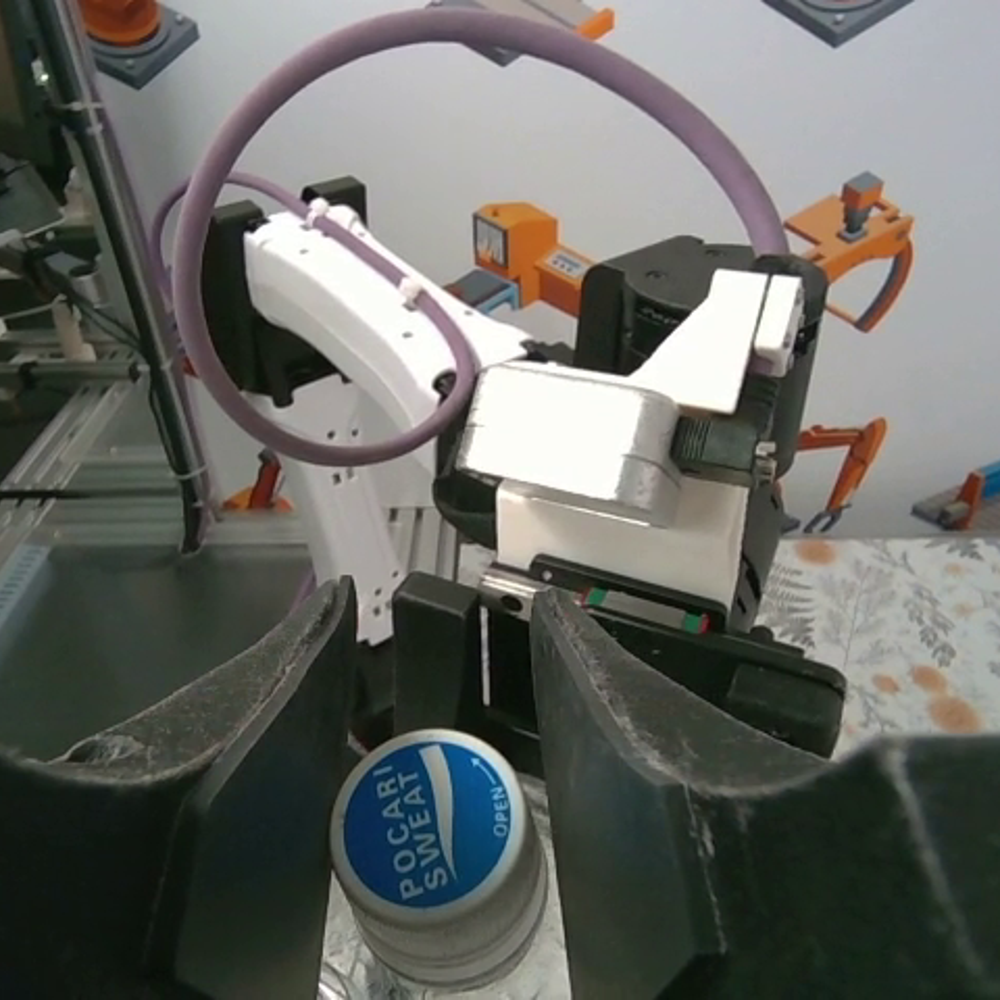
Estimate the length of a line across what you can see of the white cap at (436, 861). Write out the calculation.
Physical span ≈ 2.7 cm
Edge pixels: (347, 894), (533, 827)
Span in pixels = √((533 - 347)² + (894 - 827)²) = 198 px
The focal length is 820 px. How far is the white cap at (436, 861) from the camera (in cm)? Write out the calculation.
Depth = focal length · physical span / span in pixels = 820 · 2.7 / 198 = 11.2 cm
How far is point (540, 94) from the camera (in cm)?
68.8
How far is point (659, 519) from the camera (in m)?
0.164
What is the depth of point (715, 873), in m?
0.054
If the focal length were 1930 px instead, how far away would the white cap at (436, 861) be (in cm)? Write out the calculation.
Depth = focal length · physical span / span in pixels = 1930 · 2.7 / 198 = 26.3 cm
